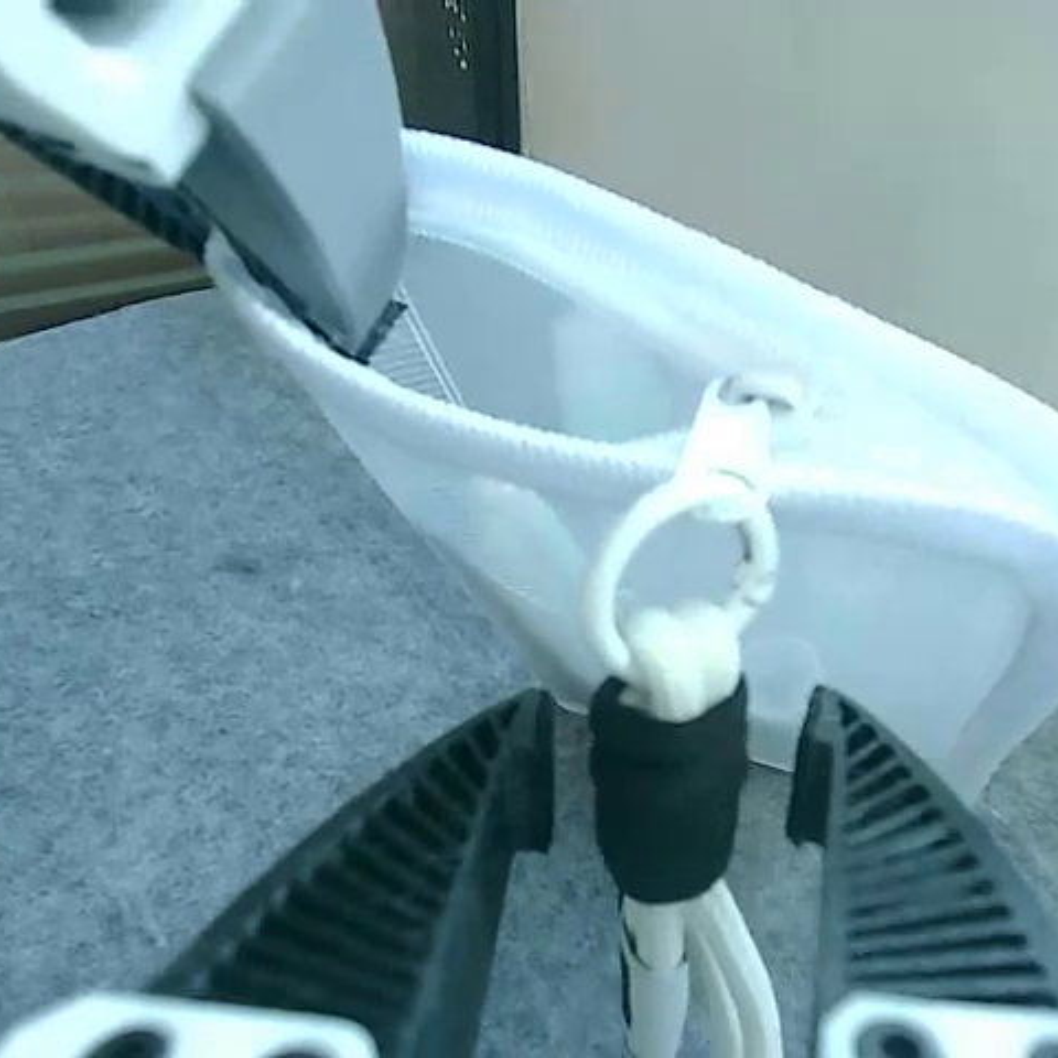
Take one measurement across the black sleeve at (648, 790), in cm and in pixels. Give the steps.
True size ≈ 1.7 cm
Endpoints: (594, 790), (741, 790)
Size in the image = 741 − 594 = 147 px
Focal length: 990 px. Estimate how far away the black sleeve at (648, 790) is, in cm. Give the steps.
Depth = focal length × true size ÷ size in the image = 990 × 1.7 ÷ 147 = 11.4 cm
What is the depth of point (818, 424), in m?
0.11
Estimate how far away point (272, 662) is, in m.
0.33
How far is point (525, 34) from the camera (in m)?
0.63
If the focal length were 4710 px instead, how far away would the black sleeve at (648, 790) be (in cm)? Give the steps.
Depth = focal length × true size ÷ size in the image = 4710 × 1.7 ÷ 147 = 54.5 cm
